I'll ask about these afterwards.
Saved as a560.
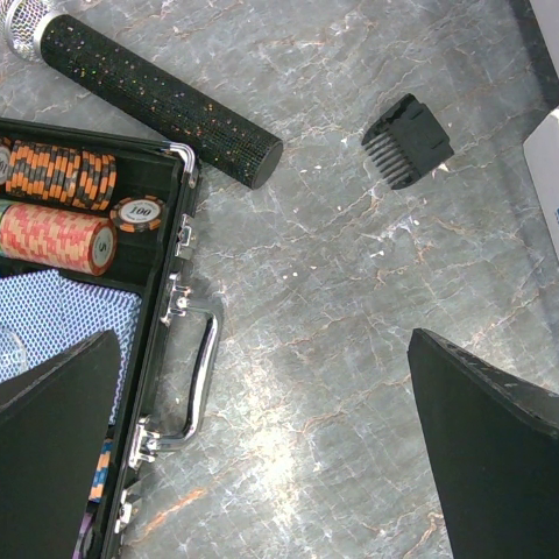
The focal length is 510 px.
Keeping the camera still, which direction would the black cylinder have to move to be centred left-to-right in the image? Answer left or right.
Right.
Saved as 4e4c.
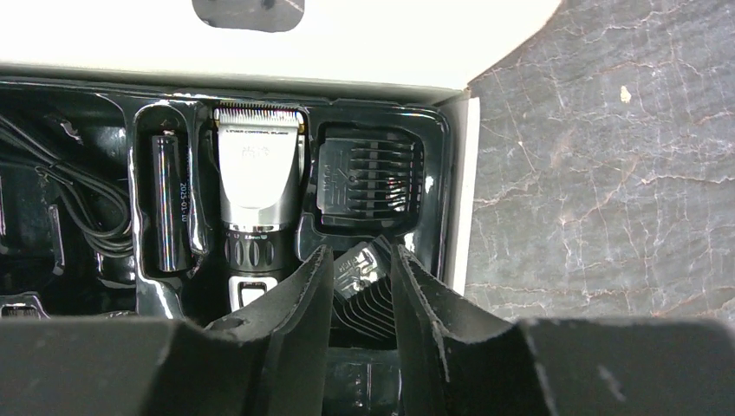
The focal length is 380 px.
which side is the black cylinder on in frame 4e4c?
Left.
